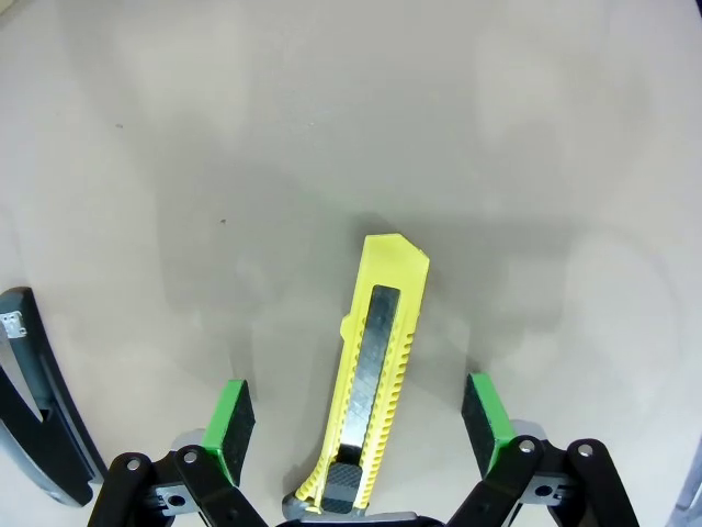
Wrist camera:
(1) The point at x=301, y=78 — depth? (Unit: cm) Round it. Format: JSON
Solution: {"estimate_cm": 12}
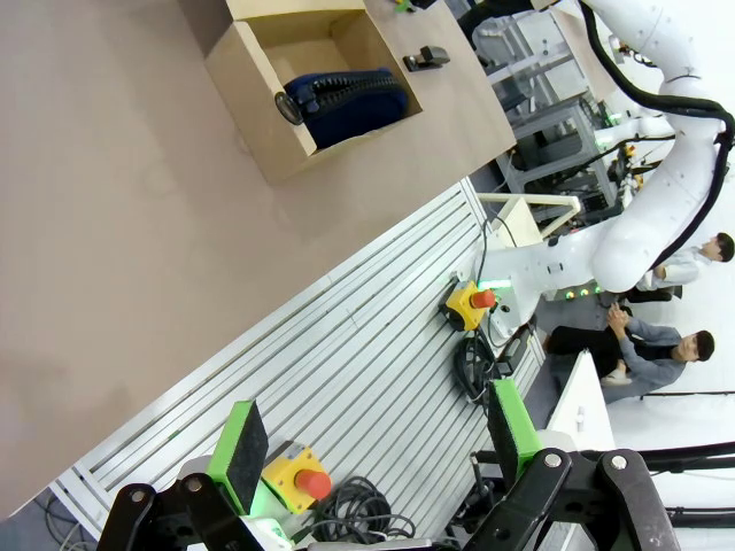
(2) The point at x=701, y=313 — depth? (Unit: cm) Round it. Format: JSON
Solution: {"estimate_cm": 239}
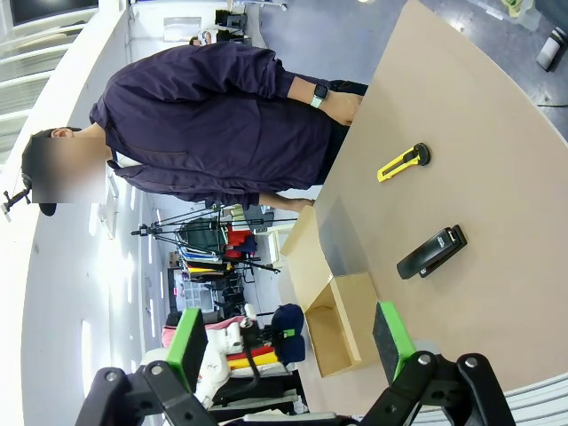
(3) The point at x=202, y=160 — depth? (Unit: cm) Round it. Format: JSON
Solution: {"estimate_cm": 80}
